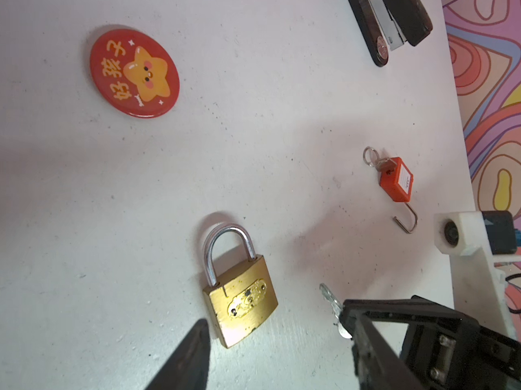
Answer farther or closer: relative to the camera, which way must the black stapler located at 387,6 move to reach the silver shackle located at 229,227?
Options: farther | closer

closer

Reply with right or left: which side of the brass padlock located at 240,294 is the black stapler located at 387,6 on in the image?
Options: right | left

right

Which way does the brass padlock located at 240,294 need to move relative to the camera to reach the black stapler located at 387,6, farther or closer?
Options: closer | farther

farther

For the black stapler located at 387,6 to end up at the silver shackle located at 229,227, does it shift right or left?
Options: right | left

left

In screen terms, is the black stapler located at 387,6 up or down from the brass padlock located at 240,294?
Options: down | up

up

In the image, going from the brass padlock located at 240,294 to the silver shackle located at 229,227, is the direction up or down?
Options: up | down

up

